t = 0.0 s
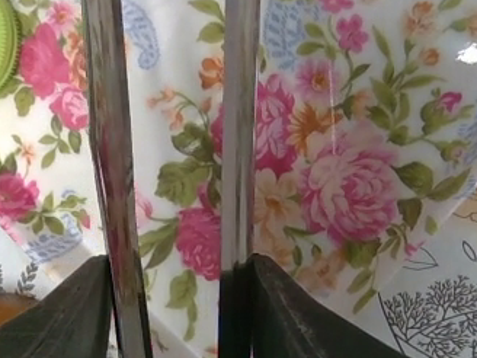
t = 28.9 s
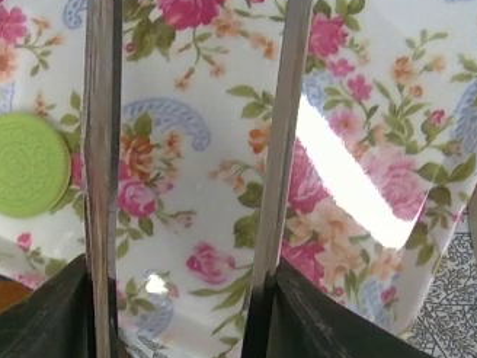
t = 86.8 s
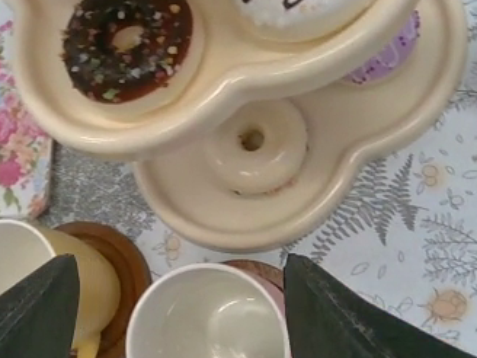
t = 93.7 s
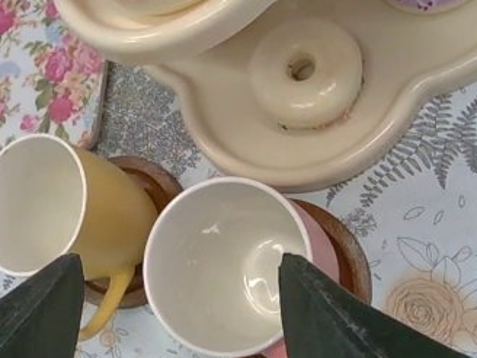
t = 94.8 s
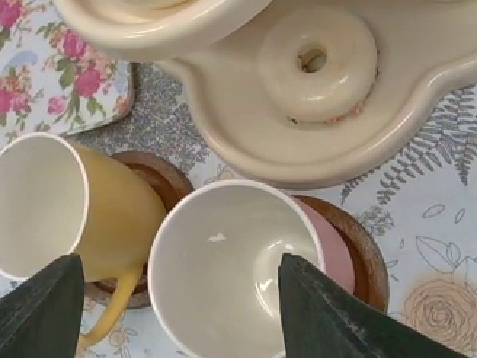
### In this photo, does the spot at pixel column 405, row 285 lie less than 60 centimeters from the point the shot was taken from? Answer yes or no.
Yes.

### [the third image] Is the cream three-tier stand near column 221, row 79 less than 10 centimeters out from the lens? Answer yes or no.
No.

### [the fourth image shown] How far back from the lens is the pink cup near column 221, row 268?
It's about 33.0 centimeters away.

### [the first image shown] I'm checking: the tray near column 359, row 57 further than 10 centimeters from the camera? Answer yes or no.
Yes.

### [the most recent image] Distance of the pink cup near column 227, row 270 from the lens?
About 31.3 centimeters from the camera.

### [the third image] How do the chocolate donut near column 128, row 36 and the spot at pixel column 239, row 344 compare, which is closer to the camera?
Closer: the chocolate donut near column 128, row 36

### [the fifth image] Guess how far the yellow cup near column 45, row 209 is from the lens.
It's 33.7 centimeters away.

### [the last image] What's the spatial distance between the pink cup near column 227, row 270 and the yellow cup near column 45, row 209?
They're about 11.7 centimeters apart.

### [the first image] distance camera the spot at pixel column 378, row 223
Approximately 16.9 centimeters.

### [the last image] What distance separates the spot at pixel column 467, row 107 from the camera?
Depth: 32.9 centimeters.

